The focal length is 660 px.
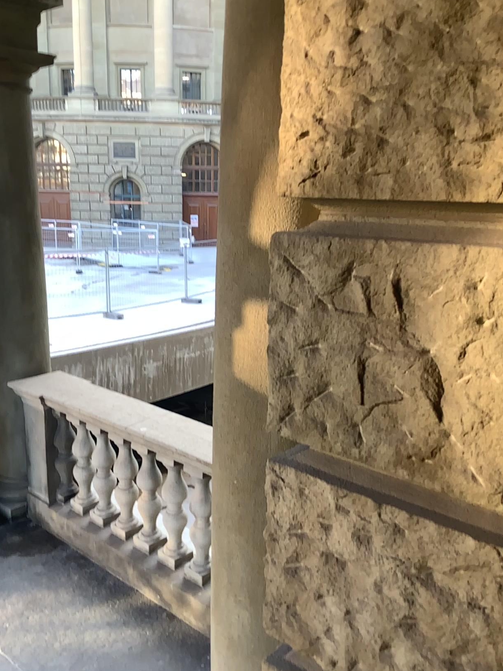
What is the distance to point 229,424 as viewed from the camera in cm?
209

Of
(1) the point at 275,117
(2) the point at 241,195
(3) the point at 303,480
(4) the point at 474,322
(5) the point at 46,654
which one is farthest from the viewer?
(5) the point at 46,654

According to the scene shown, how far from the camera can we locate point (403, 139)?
1.14 metres

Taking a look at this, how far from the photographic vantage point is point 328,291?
1291 mm

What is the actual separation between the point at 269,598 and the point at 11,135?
366 centimetres

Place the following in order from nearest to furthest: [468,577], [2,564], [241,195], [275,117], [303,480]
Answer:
[468,577]
[303,480]
[275,117]
[241,195]
[2,564]

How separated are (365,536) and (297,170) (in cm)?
75

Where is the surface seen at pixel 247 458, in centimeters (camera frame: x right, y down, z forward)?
(-1, 39, 207)

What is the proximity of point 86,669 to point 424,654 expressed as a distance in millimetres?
2435

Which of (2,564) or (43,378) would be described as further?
(43,378)

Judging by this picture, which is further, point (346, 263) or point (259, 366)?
point (259, 366)

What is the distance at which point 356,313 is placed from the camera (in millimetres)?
1255

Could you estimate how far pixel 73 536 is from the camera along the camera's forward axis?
4.19m

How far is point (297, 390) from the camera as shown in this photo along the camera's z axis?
1370mm

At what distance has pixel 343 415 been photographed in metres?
1.32

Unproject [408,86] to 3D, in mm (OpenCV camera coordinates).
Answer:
(268, -423, 1114)

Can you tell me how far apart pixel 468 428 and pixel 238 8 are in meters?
1.34

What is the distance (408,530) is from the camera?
1.26 metres

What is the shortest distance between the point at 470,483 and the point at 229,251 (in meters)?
1.08

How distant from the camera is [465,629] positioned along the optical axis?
1.21 metres

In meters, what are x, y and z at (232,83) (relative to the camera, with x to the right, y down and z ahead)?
(-0.06, -0.72, 1.88)

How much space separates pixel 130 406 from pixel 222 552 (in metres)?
1.88
